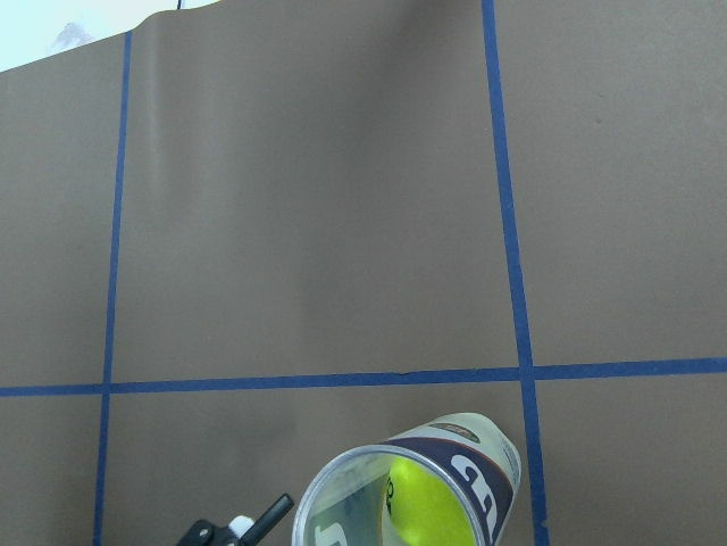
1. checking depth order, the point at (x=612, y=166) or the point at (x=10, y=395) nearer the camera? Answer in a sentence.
From the camera's viewpoint, the closer of the point at (x=612, y=166) and the point at (x=10, y=395) is the point at (x=612, y=166).
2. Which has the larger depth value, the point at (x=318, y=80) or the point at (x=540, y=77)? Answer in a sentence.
Depth comparison of the point at (x=318, y=80) and the point at (x=540, y=77): the farther is the point at (x=318, y=80).
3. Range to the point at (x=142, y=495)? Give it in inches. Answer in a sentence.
The picture puts the point at (x=142, y=495) at a depth of 19.2 in.
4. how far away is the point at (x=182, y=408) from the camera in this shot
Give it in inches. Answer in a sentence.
The depth of the point at (x=182, y=408) is 19.3 in.
